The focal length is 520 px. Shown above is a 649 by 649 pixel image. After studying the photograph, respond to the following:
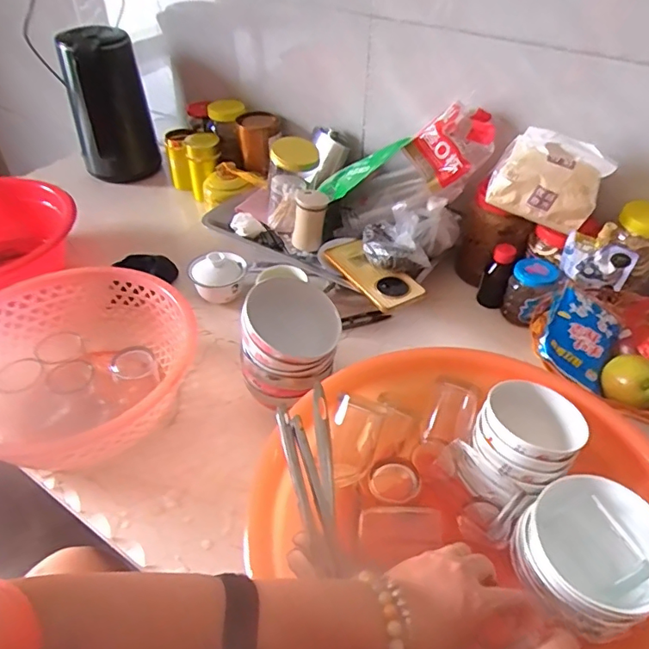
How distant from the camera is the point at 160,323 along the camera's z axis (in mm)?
717

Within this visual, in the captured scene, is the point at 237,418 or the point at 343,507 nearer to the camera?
the point at 343,507

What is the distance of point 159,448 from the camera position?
620 millimetres

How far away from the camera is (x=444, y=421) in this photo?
551 millimetres

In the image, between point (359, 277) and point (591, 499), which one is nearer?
point (591, 499)

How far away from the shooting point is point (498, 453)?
483 mm

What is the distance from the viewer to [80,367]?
628 mm

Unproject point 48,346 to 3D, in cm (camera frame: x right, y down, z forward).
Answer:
(-34.7, 2.8, 64.8)

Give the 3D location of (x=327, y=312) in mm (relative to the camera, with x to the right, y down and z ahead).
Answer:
(3, -13, 595)

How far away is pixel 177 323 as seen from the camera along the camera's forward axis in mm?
674

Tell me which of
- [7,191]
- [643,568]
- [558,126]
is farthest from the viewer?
[7,191]

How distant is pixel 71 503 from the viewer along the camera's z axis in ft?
1.863

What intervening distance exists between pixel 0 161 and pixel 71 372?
2081 mm

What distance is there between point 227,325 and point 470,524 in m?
0.448

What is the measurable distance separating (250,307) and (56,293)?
11.87 inches

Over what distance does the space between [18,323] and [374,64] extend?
0.664 m

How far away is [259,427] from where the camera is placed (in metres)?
0.631

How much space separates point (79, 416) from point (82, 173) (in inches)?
25.46

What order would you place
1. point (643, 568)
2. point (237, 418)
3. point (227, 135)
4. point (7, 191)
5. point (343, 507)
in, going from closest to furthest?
point (643, 568), point (343, 507), point (237, 418), point (7, 191), point (227, 135)

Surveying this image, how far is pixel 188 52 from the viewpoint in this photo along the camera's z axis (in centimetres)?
119.5

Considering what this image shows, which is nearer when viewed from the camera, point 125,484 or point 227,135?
point 125,484

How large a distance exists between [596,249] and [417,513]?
466mm

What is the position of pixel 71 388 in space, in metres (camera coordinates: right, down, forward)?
(-0.315, 0.080, 0.642)
